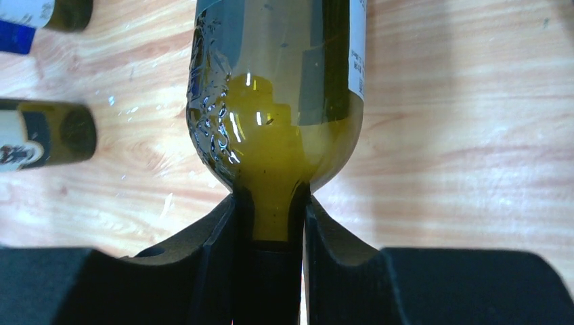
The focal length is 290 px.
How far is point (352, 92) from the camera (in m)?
0.10
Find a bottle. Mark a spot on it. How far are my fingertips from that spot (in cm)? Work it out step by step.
Where the fingertips would meet: at (272, 199), depth ≈ 14.9 cm
Bottle: at (49, 138), depth ≈ 29.8 cm
Forward = object depth − fingertip depth = 29.8 − 14.9 = 14.9 cm
Right of the fingertips ≈ -23.7 cm
Down from the fingertips ≈ -4.3 cm
Straight-line distance = √(forward² + right² + down²) = √(14.9² + (-23.7)² + (-4.3)²) = 28.3 cm
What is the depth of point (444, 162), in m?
0.17
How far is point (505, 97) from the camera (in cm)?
15.1
